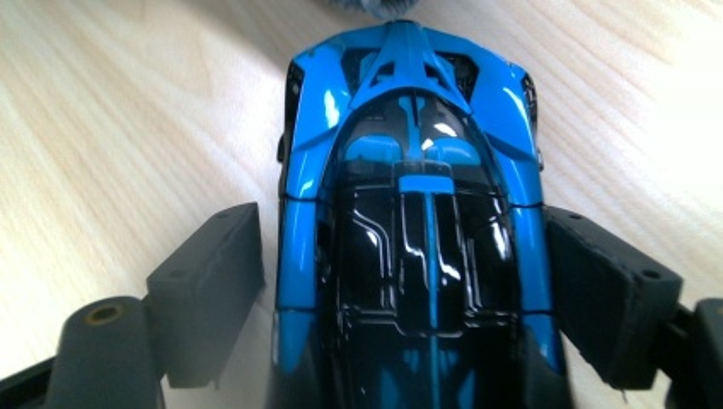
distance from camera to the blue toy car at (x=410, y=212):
2.7 in
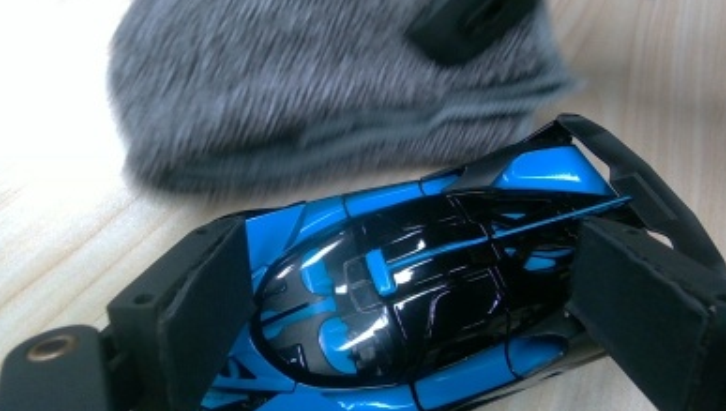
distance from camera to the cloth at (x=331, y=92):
5.2 in
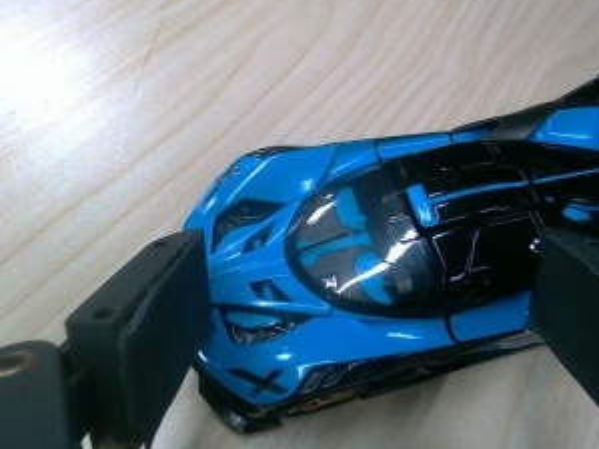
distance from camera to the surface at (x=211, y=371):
3.5 in
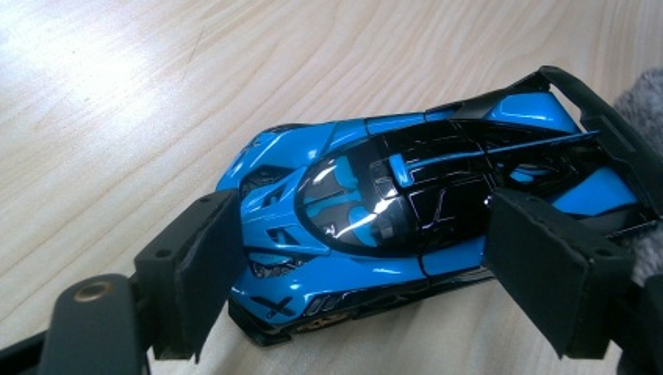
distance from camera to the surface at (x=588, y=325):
2.4 in
